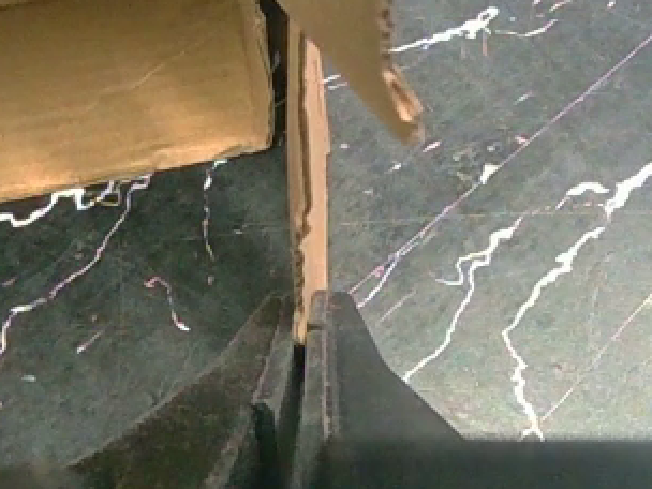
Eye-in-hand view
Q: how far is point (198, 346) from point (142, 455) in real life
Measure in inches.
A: 3.9 inches
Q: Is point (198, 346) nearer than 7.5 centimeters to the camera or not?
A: no
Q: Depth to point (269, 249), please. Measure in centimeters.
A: 18.6 centimeters
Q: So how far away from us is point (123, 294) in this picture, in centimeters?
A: 18.4 centimeters
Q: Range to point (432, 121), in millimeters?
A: 194 millimeters
